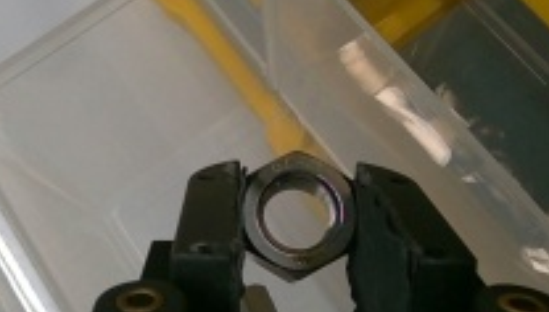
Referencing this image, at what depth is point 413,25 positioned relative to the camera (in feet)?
0.633

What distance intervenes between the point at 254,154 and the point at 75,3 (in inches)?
5.64

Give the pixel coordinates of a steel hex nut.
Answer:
[296, 215]

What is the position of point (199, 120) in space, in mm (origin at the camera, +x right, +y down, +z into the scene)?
(-41, -19, 308)

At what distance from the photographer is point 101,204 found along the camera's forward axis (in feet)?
0.955

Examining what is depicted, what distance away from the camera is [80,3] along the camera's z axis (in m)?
0.334

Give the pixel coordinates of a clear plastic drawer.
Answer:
(77, 115)

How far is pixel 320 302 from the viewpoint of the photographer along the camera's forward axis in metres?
0.276

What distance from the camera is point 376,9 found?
0.186 m

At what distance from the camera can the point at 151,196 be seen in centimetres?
29.4

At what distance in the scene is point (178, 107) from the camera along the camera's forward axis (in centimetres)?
31.1

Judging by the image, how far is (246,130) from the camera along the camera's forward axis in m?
0.306

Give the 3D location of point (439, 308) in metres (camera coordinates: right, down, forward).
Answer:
(0.021, 0.019, 0.074)
